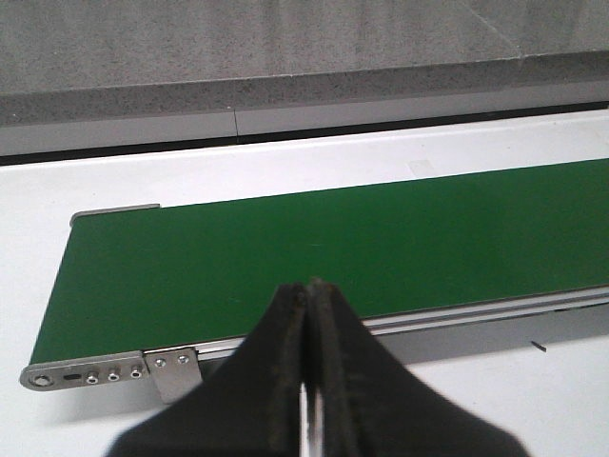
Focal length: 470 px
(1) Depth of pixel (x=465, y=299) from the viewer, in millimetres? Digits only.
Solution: 353
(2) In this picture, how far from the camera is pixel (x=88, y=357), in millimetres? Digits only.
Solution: 319
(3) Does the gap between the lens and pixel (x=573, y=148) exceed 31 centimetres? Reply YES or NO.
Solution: YES
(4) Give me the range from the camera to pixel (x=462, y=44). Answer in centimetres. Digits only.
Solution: 63.8
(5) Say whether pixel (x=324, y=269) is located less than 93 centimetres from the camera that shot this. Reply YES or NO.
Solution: YES
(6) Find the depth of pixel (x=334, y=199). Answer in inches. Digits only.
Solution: 17.4
